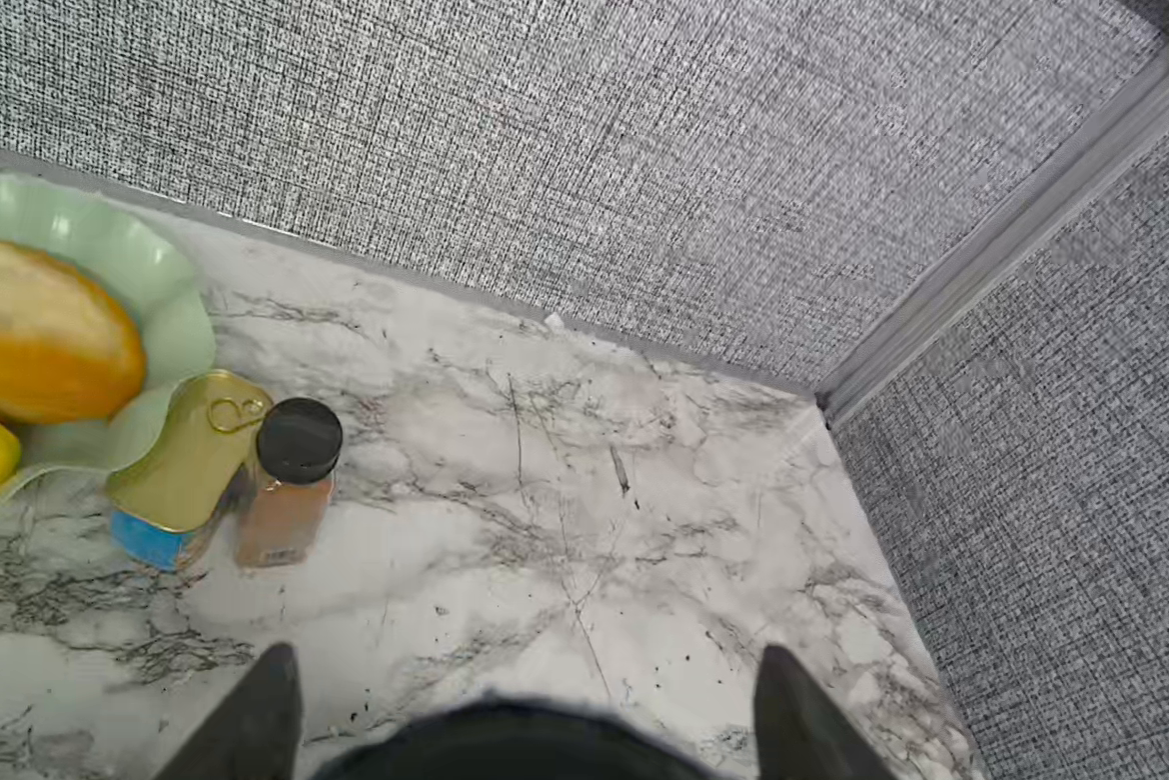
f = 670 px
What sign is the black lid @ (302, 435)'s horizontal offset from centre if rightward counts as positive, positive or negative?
negative
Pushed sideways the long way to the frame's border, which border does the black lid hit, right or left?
right
